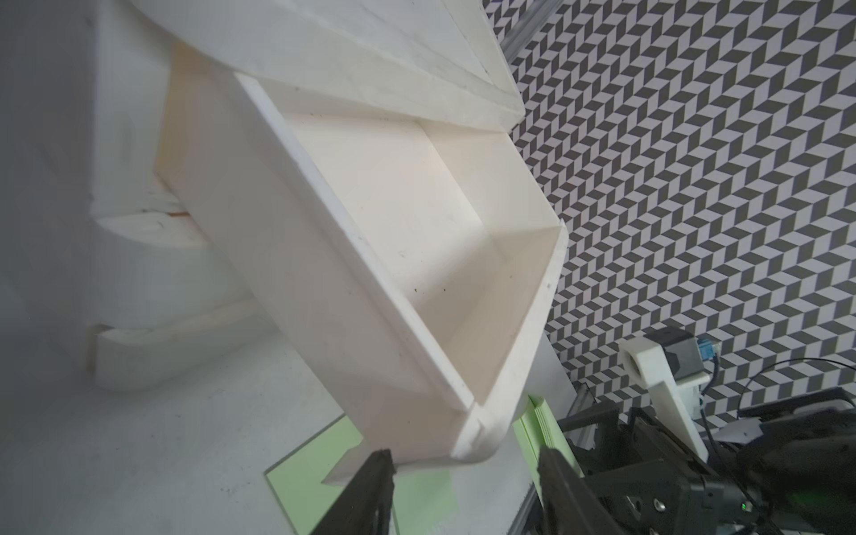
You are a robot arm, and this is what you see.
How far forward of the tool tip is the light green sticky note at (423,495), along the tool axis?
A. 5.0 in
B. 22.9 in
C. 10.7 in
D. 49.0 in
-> A.
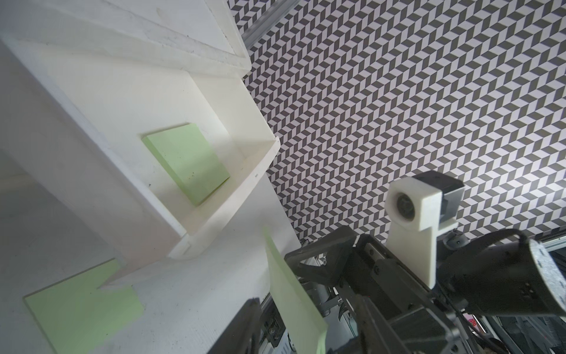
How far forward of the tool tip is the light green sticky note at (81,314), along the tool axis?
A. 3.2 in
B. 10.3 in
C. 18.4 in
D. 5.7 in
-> A.
